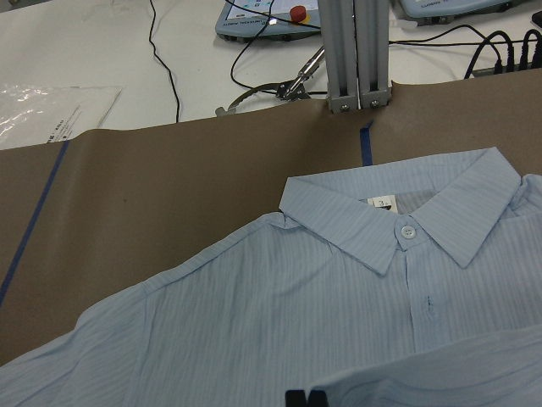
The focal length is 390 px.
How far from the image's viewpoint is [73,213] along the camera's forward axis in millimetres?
464

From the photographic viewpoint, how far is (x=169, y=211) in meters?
0.433

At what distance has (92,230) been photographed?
443 millimetres

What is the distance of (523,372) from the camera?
24.8 centimetres

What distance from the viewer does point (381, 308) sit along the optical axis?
320 millimetres

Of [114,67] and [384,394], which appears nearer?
[384,394]

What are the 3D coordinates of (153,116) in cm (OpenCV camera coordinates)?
(-21.2, -15.4, 70.3)

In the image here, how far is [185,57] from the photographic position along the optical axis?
2.576 ft

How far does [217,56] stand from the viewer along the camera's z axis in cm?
76.1

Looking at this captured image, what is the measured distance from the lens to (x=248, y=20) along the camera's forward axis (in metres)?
0.750

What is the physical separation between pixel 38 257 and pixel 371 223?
0.365 m

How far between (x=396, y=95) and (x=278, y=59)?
0.328 meters

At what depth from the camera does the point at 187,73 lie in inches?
29.66

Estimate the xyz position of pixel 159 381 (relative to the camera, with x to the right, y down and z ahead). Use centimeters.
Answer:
(-9.5, 15.1, 32.9)

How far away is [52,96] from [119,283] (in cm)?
60.4

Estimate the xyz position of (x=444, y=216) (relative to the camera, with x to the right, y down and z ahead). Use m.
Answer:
(0.154, 0.013, 0.351)

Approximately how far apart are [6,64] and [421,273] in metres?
1.067

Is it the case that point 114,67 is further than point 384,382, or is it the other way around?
point 114,67

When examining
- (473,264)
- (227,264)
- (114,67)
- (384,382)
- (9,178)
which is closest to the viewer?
(384,382)

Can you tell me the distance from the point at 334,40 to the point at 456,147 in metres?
0.160

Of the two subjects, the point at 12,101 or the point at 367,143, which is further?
the point at 12,101

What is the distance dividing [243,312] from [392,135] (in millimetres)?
240

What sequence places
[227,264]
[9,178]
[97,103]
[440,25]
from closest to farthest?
[227,264], [9,178], [440,25], [97,103]
